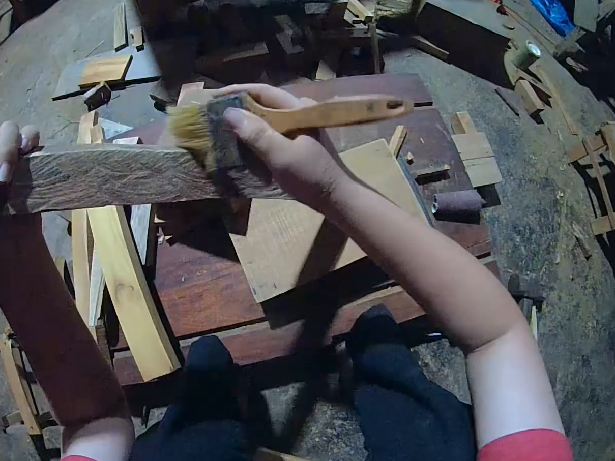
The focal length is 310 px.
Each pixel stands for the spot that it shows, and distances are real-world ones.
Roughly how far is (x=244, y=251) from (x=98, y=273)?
0.274 m

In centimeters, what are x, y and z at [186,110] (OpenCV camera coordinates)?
(-9.3, -9.6, 22.0)

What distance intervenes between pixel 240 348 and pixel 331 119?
1.340 feet

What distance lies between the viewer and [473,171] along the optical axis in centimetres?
61.9

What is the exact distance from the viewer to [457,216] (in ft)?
1.848

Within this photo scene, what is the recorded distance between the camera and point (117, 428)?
0.202 metres

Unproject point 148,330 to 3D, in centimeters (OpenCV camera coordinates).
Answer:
(-24.4, 15.0, 41.8)

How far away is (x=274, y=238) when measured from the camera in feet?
1.565

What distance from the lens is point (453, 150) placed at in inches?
24.32

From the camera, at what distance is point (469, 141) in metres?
0.657

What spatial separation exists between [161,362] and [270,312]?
20.2 cm

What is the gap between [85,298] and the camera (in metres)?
0.451

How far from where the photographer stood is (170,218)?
0.533 m

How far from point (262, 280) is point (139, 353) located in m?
0.234

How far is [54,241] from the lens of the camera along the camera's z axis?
0.610 m

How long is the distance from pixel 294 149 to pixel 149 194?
0.107m

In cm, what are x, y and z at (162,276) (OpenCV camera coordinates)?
(-25.9, 7.9, 51.1)

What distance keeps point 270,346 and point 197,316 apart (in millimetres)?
136
